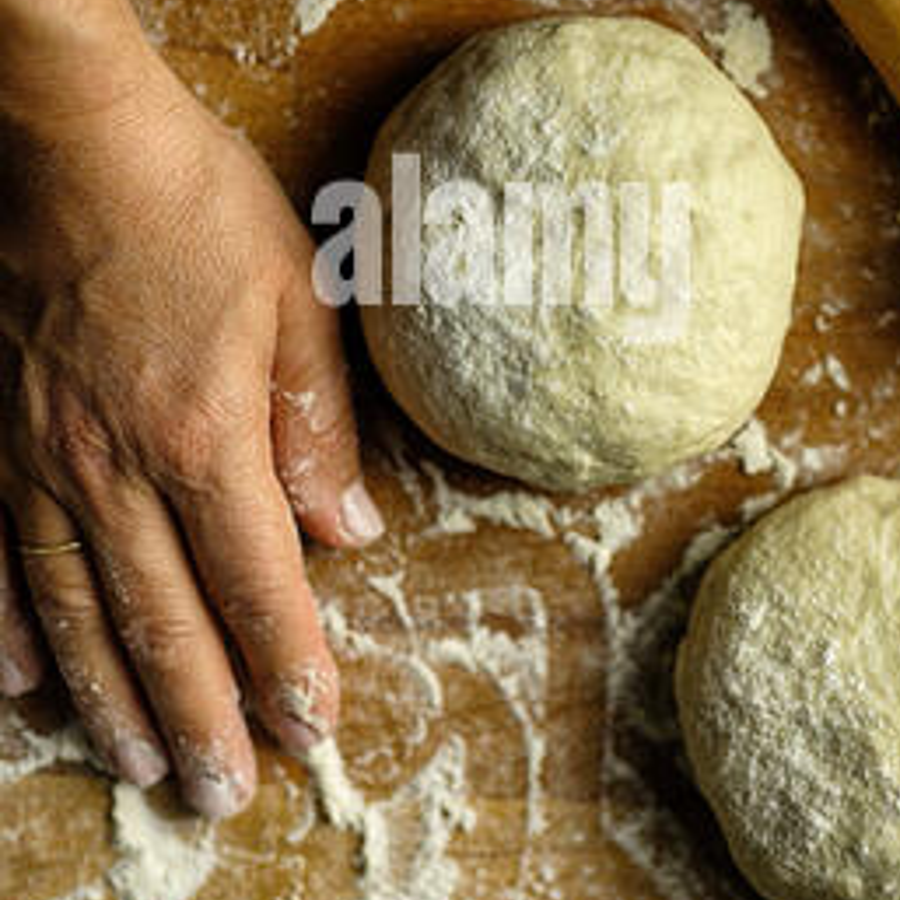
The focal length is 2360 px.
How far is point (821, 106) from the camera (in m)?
0.774
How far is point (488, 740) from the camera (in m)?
0.783
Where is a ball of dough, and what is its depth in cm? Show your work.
Position in the image: (576, 348)
Edge pixels: (579, 488), (607, 19)
Size in pixels = sqrt((607 - 579)^2 + (488 - 19)^2) = 470 px
Real size: about 14.6 cm
Depth = focal length * real size / size in pixels = 2360 * 14.6 / 470 = 73.3 cm
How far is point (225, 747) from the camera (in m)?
0.774
